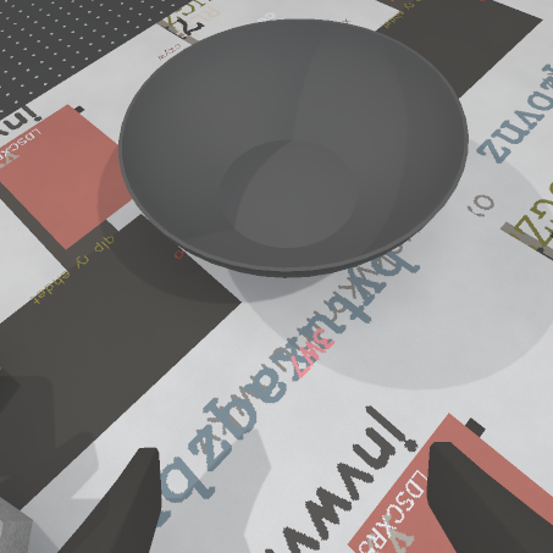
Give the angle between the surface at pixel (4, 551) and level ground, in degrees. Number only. 89
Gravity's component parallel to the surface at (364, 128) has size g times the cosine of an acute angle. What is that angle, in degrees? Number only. 49
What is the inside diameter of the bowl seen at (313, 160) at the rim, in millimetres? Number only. 160
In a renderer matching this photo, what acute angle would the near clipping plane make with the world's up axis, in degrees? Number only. 61
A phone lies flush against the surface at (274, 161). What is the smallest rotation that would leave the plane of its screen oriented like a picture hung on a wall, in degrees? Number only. 90
